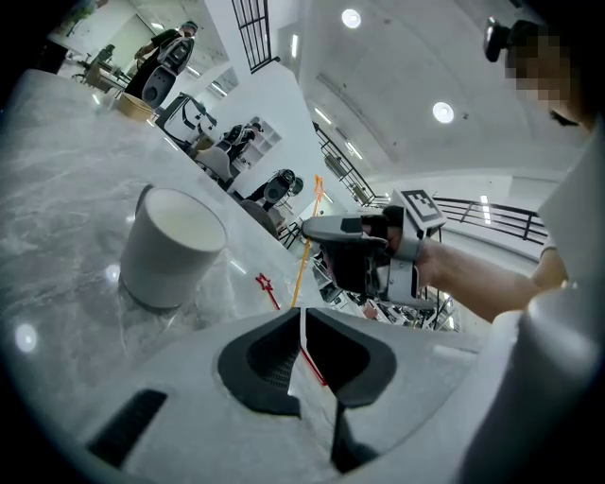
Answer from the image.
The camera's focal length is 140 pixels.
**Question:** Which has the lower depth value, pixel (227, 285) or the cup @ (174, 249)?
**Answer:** The cup @ (174, 249)

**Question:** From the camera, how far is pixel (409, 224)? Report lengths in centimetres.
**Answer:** About 14.1 centimetres

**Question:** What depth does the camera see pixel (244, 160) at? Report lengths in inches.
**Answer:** About 122.4 inches

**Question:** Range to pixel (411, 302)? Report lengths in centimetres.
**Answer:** About 12.7 centimetres

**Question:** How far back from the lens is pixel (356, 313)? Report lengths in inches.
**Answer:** About 120.0 inches

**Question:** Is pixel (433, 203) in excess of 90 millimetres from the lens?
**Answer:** Yep

